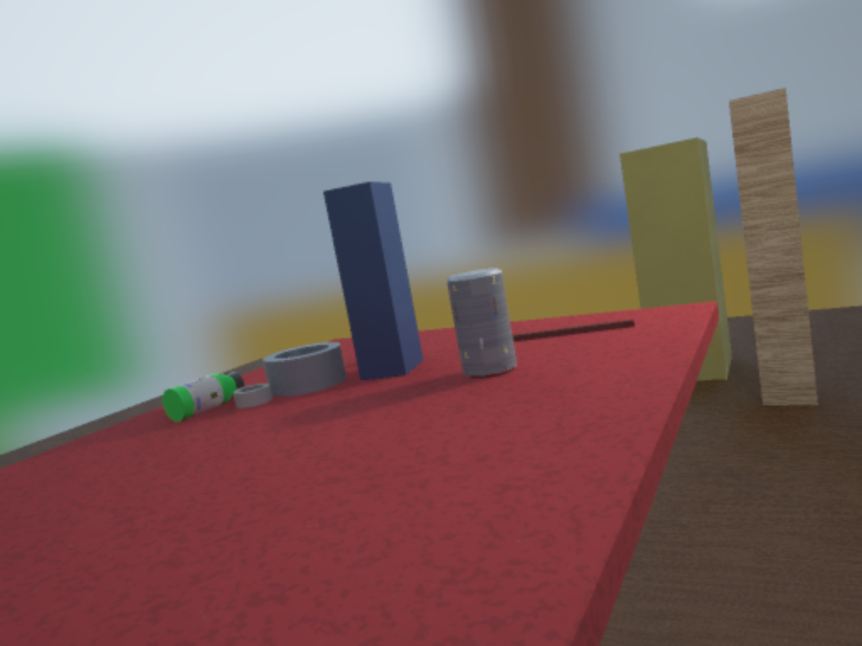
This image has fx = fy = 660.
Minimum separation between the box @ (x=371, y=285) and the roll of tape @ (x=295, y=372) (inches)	1.2 in
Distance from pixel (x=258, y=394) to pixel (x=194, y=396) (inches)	3.1 in
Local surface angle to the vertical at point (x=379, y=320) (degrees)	0 degrees
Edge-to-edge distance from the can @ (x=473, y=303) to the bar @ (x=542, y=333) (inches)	5.5 in
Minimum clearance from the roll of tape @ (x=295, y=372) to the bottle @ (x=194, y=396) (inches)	1.2 in
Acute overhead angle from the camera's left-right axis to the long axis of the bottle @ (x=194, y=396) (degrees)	56 degrees
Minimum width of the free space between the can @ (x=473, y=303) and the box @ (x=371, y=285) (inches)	3.5 in
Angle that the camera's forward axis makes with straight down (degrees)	82 degrees
